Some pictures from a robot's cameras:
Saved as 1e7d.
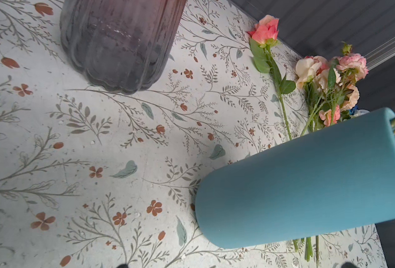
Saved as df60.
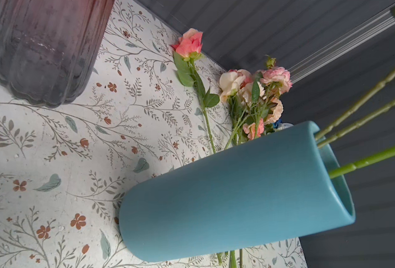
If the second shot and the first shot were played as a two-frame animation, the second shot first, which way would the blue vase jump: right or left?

Right.

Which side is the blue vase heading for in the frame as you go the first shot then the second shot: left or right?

Left.

